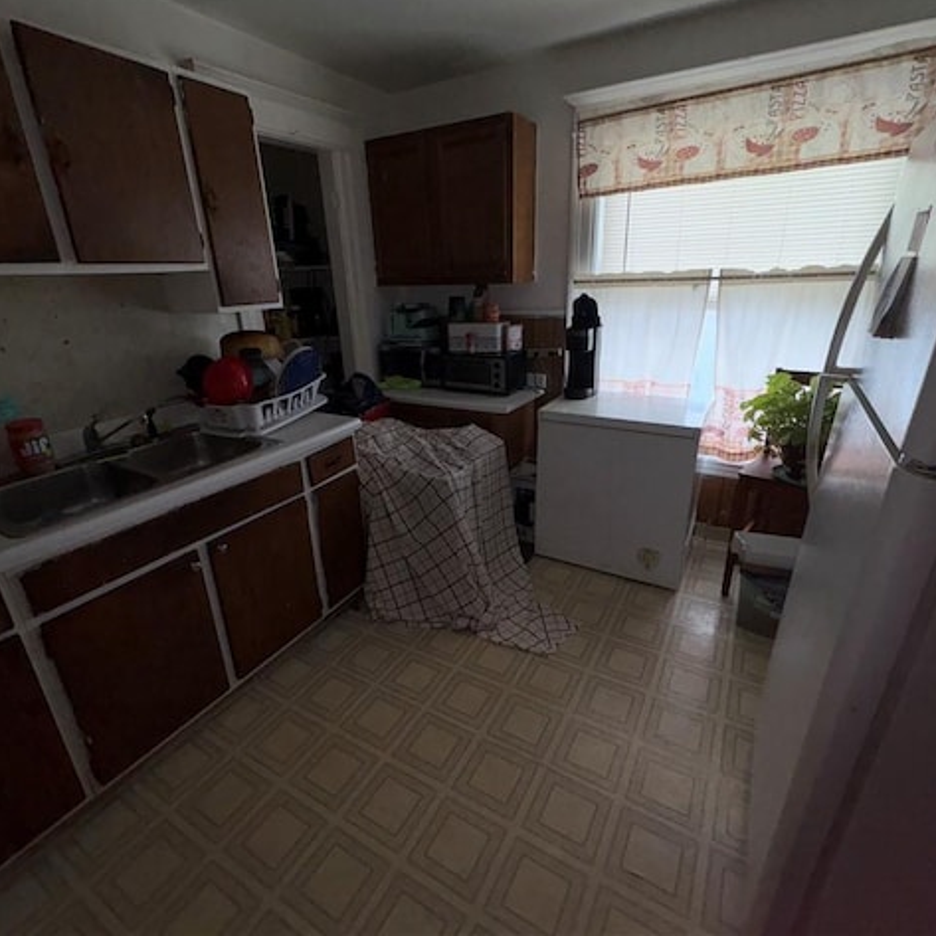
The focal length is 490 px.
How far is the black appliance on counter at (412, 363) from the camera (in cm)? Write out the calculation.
Endpoints: (378, 362), (446, 365)
Actual size ≈ 38.4 cm
Apparent size = √((446 − 378)² + (365 − 362)²) = 68 px
Distance from the camera = focal length × actual size ÷ apparent size = 490 × 38.4 ÷ 68 = 276.7 cm
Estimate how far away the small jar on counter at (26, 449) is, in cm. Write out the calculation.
Endpoints: (20, 418), (39, 474)
Actual size ≈ 17.8 cm
Apparent size = √((39 − 20)² + (474 − 418)²) = 59 px
Distance from the camera = focal length × actual size ÷ apparent size = 490 × 17.8 ÷ 59 = 147.8 cm
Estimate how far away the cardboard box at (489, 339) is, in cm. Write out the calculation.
Endpoints: (447, 339), (523, 339)
Actual size ≈ 39.2 cm
Apparent size = 523 − 447 = 76 px
Distance from the camera = focal length × actual size ÷ apparent size = 490 × 39.2 ÷ 76 = 252.7 cm
